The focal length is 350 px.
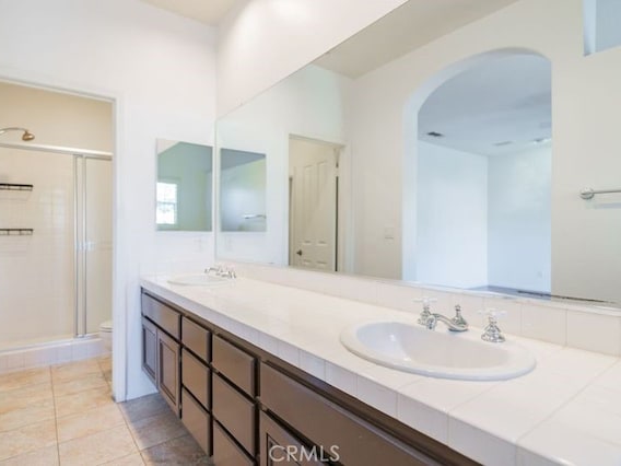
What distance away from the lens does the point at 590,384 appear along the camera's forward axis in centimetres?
73

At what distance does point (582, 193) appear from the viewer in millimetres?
996

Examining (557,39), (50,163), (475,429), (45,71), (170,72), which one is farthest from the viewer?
(50,163)

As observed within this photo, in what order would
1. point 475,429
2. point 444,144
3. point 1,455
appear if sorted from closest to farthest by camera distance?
1. point 475,429
2. point 444,144
3. point 1,455

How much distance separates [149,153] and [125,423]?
170cm

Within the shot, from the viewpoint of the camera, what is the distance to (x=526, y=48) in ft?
3.64

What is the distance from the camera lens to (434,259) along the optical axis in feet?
4.58

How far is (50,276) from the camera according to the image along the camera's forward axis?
11.1 feet

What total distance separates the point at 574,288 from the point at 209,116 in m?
2.47

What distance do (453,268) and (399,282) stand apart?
23cm

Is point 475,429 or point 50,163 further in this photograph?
point 50,163

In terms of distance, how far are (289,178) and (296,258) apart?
0.49 m

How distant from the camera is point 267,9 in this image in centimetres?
211

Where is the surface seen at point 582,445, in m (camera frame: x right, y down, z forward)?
(0.39, 0.30, 0.51)

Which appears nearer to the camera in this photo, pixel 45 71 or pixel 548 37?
pixel 548 37

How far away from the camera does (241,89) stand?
2.41 metres

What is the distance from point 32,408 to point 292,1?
2876 millimetres

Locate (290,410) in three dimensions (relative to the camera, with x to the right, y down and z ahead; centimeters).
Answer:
(-6, 49, 99)

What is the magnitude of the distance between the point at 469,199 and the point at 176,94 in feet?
6.97

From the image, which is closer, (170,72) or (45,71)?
(45,71)

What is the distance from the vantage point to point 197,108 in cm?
262

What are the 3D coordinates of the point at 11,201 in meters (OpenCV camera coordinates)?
(-2.73, -0.28, 3.20)

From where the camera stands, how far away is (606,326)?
36.1 inches
